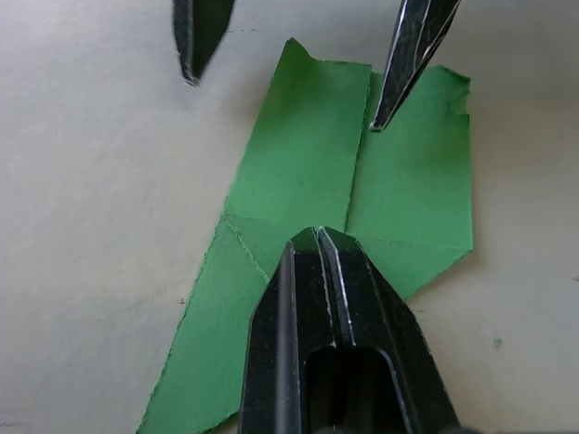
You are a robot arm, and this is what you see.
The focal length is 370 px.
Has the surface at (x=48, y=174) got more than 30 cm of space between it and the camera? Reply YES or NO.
NO.
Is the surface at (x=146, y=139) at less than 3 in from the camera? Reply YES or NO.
NO.
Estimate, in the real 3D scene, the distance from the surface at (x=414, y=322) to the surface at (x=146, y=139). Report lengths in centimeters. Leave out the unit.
10.8
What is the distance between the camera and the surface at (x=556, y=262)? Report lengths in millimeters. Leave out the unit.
104
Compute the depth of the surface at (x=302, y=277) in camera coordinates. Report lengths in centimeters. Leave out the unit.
6.8
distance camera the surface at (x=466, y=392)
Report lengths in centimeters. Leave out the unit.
8.7
